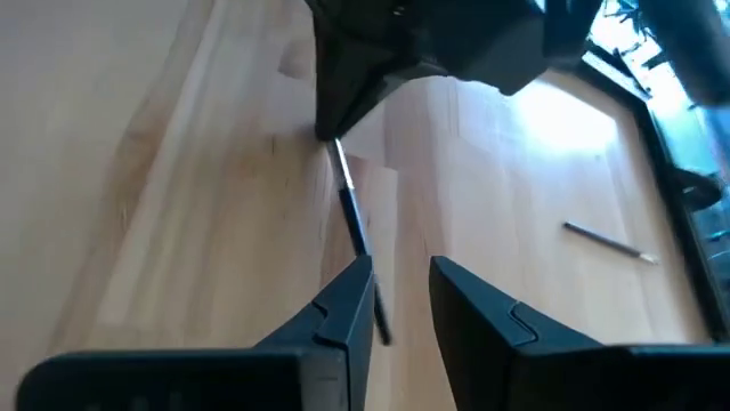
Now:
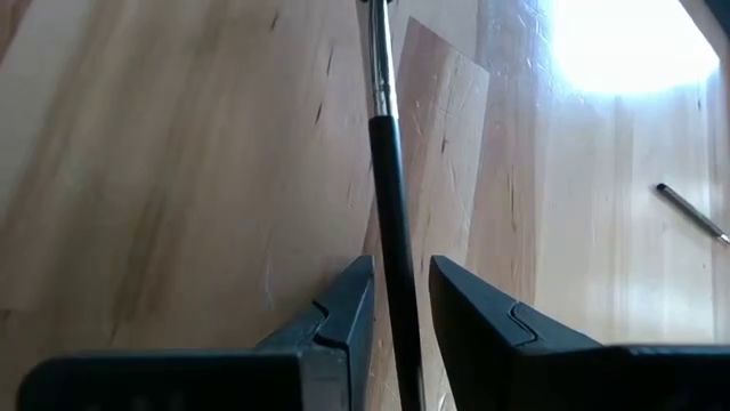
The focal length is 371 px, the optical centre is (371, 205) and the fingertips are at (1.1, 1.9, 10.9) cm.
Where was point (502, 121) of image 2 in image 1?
[411, 199]
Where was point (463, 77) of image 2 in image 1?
[378, 177]
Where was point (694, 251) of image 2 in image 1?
[615, 270]
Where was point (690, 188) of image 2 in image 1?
[601, 222]
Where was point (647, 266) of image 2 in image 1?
[564, 286]
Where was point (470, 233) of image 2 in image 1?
[395, 277]
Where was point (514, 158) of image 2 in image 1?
[424, 221]
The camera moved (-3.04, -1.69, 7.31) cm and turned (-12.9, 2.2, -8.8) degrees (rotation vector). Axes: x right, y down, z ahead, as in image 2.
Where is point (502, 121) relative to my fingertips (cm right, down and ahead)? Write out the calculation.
Same point in image 1: (411, 199)
Lens distortion: small
With the camera's turn undone = (411, 199) rotated by (12.9, -2.2, 8.8) degrees = (405, 120)
Parallax in x = 405 - 502 = -97 px
Pixels from centre = 405 - 371 = 34 px
Depth = (focal length * move right - pixels from centre * move ahead) / parallax = (371 * (-3.04) - 34 * 7.31) / (-97) = (-1127.84 - 248.54) / (-97) = -1376.38 / (-97) = 14.2 cm
Right of the camera = (x - centre x) * depth / focal length = (502 - 371) * 14.2 / 371 = 5.0 cm
Down from the camera = (y - centre y) * depth / focal length = (121 - 205) * 14.2 / 371 = -3.2 cm
From the fingertips = (right, down, depth) - fingertips = (5.0, -3.2, 14.2) - (1.1, 1.9, 10.9) = (3.9, -5.1, 3.3) cm
Between the fingers? no
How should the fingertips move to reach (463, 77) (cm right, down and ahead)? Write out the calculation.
Same point in image 1: (378, 177)
Lens distortion: small
With the camera's turn undone = (378, 177) rotated by (12.9, -2.2, 8.8) degrees = (375, 91)
Parallax in x = 375 - 463 = -88 px
Pixels from centre = 375 - 371 = 4 px
Depth = (focal length * move right - pixels from centre * move ahead) / parallax = (371 * (-3.04) - 4 * 7.31) / (-88) = (-1127.84 - 29.24) / (-88) = -1157.08 / (-88) = 13.1 cm
Right of the camera = (x - centre x) * depth / focal length = (463 - 371) * 13.1 / 371 = 3.2 cm
Down from the camera = (y - centre y) * depth / focal length = (77 - 205) * 13.1 / 371 = -4.5 cm
From the fingertips = (right, down, depth) - fingertips = (3.2, -4.5, 13.1) - (1.1, 1.9, 10.9) = (2.1, -6.4, 2.2) cm
Between the fingers? no
